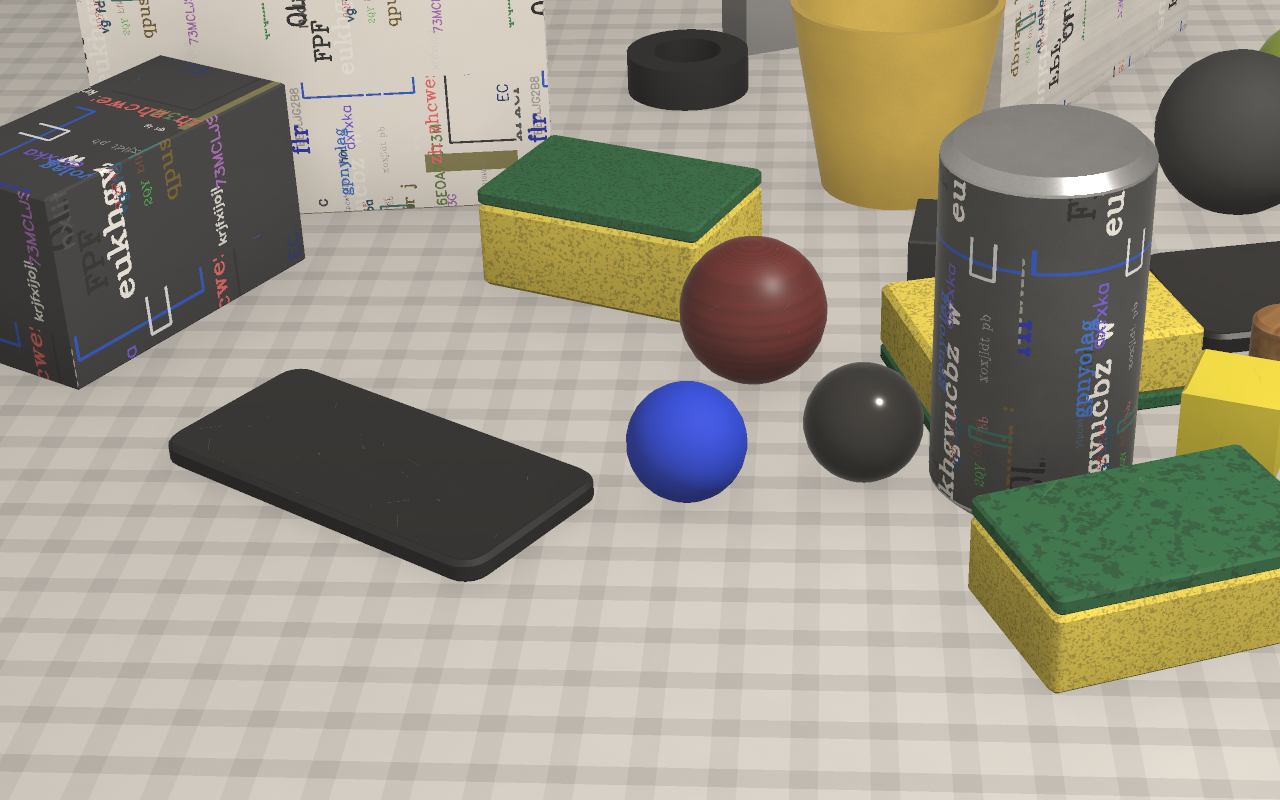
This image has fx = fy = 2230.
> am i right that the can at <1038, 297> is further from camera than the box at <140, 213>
No.
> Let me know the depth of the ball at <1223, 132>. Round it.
~88 centimetres.
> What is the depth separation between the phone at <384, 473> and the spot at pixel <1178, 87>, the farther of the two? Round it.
~15 centimetres.
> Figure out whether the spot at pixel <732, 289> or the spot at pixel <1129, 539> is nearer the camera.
The spot at pixel <1129, 539>.
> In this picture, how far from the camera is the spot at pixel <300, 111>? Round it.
~92 centimetres.
